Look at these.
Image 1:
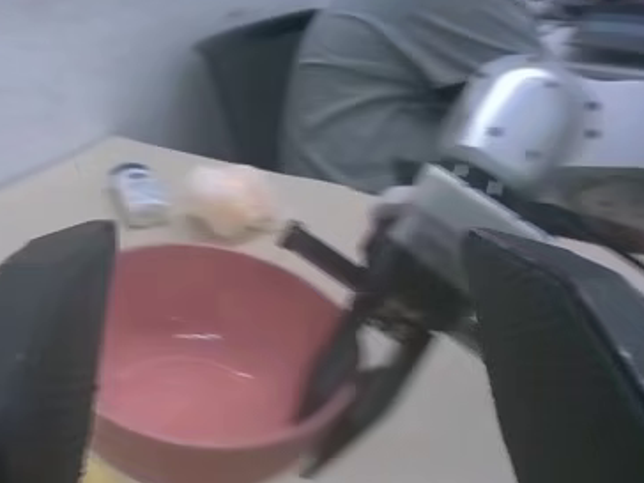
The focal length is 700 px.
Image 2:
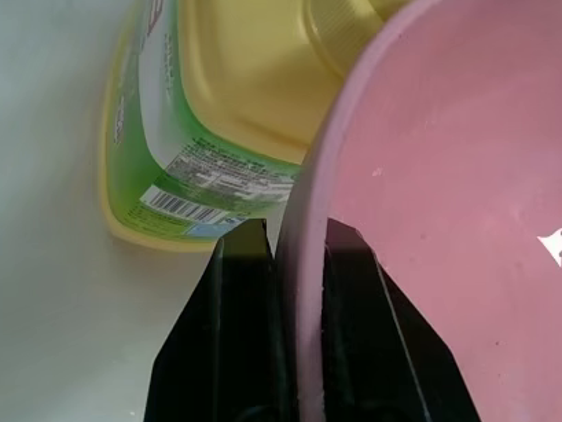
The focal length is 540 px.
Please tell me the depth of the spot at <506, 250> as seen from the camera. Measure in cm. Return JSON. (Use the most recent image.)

{"value_cm": 14.8}

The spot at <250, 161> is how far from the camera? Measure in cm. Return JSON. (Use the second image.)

{"value_cm": 14.7}

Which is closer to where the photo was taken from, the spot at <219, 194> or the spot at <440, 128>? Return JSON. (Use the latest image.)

{"value": "spot at <440, 128>"}

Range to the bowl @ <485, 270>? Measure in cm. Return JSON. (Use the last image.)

{"value_cm": 14.6}

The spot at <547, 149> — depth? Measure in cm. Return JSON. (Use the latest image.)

{"value_cm": 14.3}

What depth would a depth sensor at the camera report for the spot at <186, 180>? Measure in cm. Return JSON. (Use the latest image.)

{"value_cm": 16.5}

